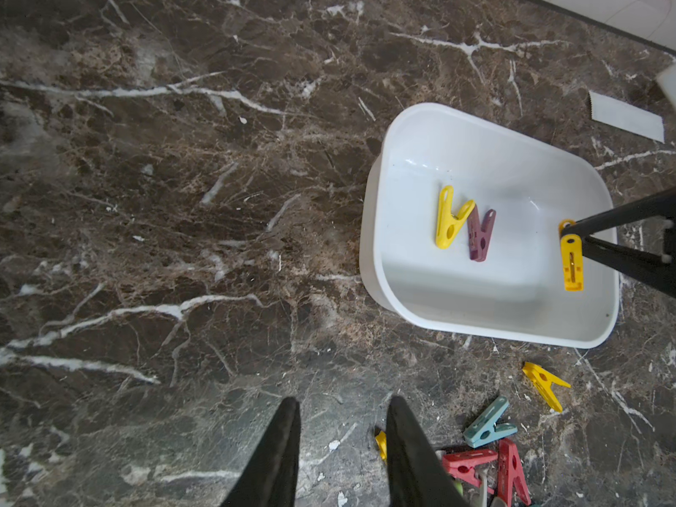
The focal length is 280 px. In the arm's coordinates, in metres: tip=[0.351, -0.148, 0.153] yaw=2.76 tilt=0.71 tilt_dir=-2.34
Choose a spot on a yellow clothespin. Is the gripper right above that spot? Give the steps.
Yellow clothespin: pixel (538, 375)
Where the gripper would land: (288, 353)
Offset right in the image ≈ 0.248 m
Offset up in the image ≈ -0.031 m
Image right, in the arm's axes = (cos(yaw), sin(yaw)) = (cos(2.76), sin(2.76)) = (-0.928, 0.372)
Image up, in the arm's axes = (-sin(yaw), cos(yaw)) = (-0.372, -0.928)
Move = offset right × image right + offset up × image up = 0.248 × (-0.928, 0.372) + (-0.031) × (-0.372, -0.928) = (-0.219, 0.121) m
Goal = tip + move = (0.351, -0.148) + (-0.219, 0.121) = (0.132, -0.027) m
Distance to move = √((-0.219)² + 0.121²) = 0.250 m
Lined up (within 0.02 m)? 0.250 ≥ 0.02, so no
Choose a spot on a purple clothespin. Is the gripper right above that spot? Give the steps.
Purple clothespin: pixel (479, 227)
Where the gripper would land: (288, 353)
Offset right in the image ≈ 0.184 m
Offset up in the image ≈ 0.106 m
Image right, in the arm's axes = (cos(yaw), sin(yaw)) = (cos(2.76), sin(2.76)) = (-0.928, 0.372)
Image up, in the arm's axes = (-sin(yaw), cos(yaw)) = (-0.372, -0.928)
Move = offset right × image right + offset up × image up = 0.184 × (-0.928, 0.372) + 0.106 × (-0.372, -0.928) = (-0.210, -0.030) m
Goal = tip + move = (0.351, -0.148) + (-0.210, -0.030) = (0.141, -0.178) m
Distance to move = √((-0.210)² + (-0.030)²) = 0.212 m
Lined up (within 0.02 m)? 0.212 ≥ 0.02, so no
